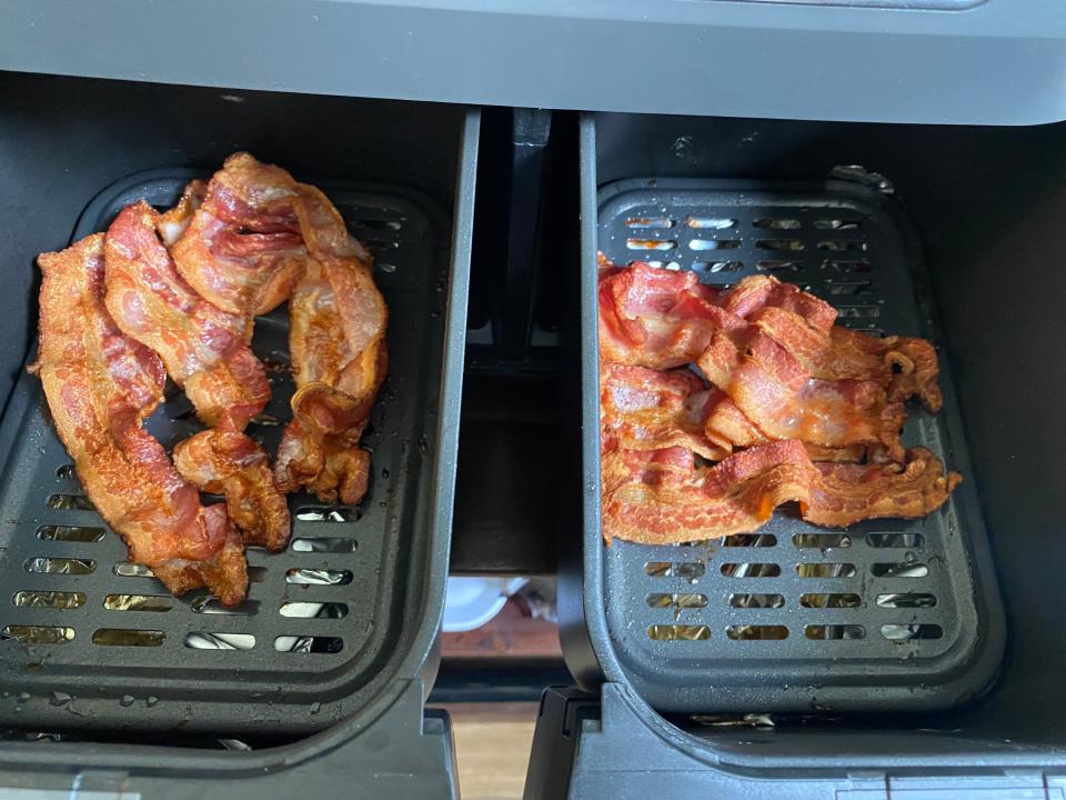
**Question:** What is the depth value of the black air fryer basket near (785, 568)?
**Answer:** Approx. 41.4 cm.

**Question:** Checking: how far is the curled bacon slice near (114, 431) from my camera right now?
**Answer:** Approx. 41.2 cm.

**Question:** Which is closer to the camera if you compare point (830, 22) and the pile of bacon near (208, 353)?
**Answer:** Point (830, 22).

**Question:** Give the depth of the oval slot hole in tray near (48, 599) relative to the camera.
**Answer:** Approx. 39.8 cm.

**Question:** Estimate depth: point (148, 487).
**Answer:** Approx. 39.8 cm.

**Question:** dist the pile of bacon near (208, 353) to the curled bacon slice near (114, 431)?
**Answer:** Approx. 4.8 cm.

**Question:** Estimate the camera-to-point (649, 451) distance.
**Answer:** Approx. 42.0 cm.

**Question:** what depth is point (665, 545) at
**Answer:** Approx. 41.2 cm.

